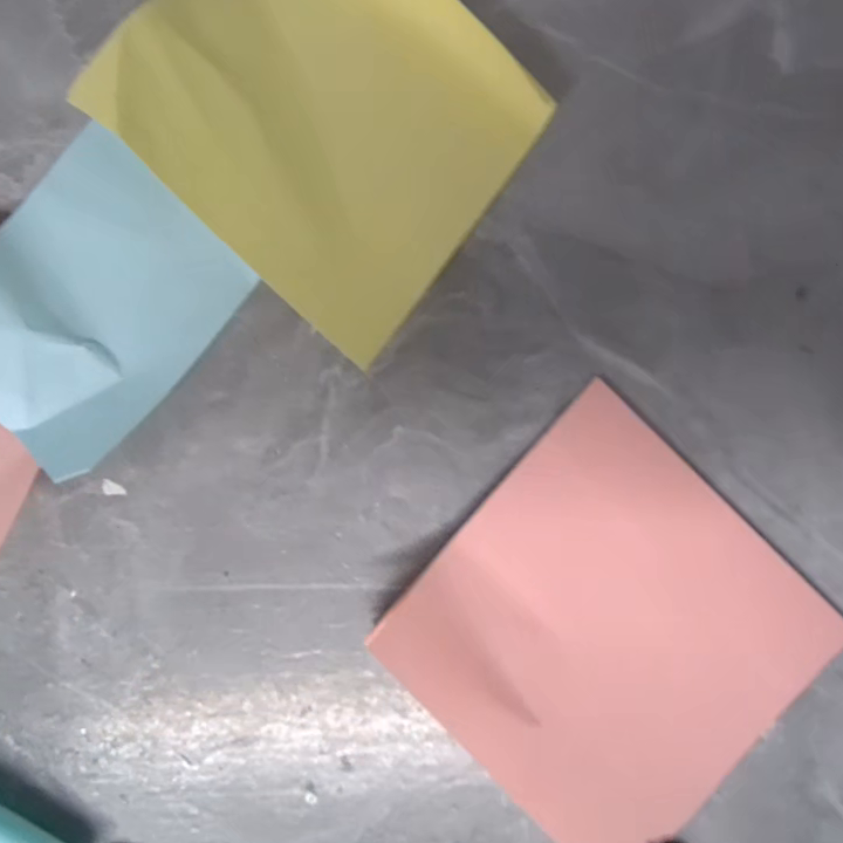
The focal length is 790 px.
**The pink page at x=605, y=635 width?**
Just about 7.7 centimetres.

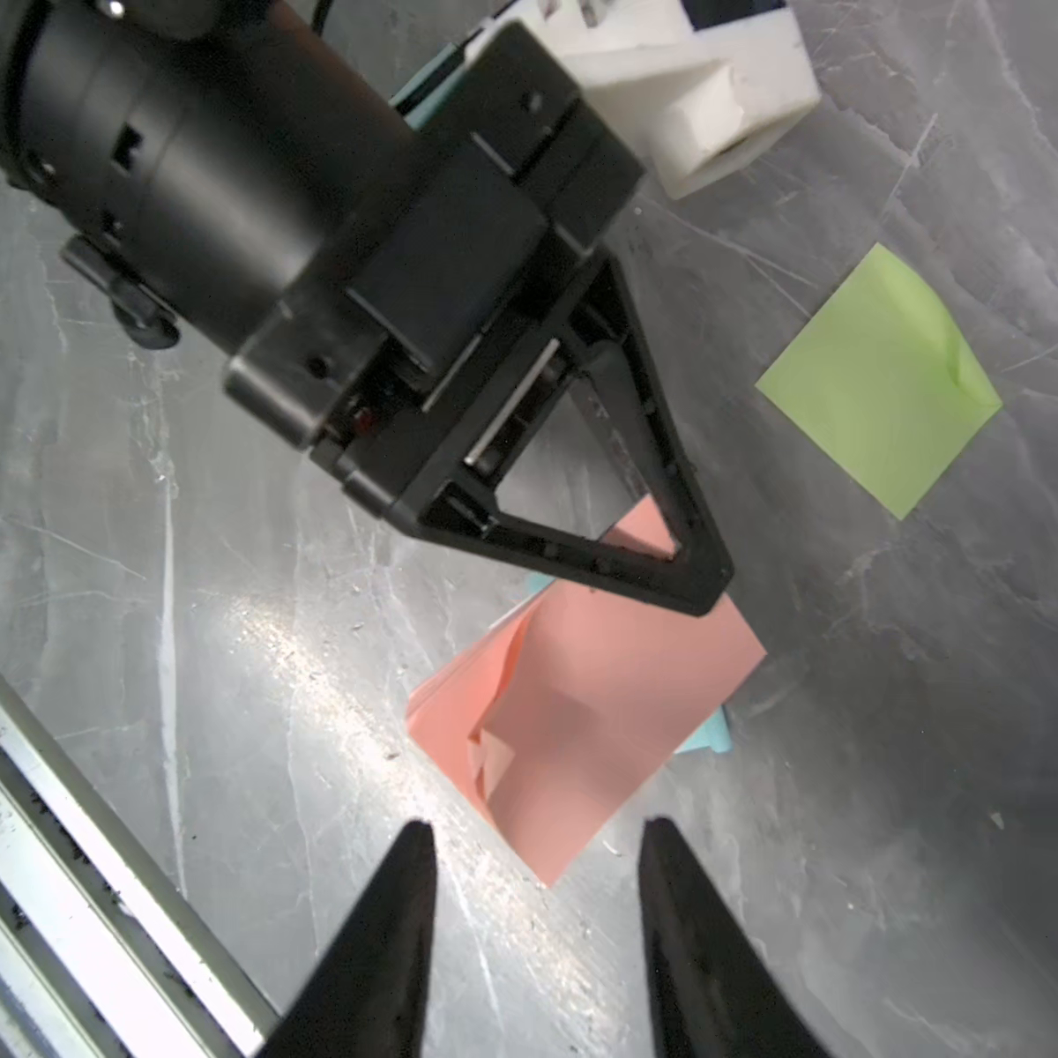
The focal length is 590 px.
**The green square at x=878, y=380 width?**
Just about 7.3 centimetres.

